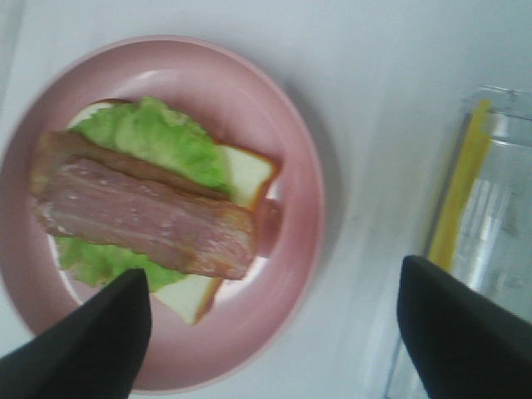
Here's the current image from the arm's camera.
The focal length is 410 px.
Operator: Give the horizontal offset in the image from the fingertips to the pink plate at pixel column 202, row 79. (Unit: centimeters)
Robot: left 3.6 centimeters
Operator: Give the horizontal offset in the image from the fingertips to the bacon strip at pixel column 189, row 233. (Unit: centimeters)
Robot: left 4.1 centimeters
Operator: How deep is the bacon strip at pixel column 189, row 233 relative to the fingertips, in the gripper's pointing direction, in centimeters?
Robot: 10.5 centimeters
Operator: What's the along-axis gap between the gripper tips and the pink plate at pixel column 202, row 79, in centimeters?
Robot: 16.0 centimeters
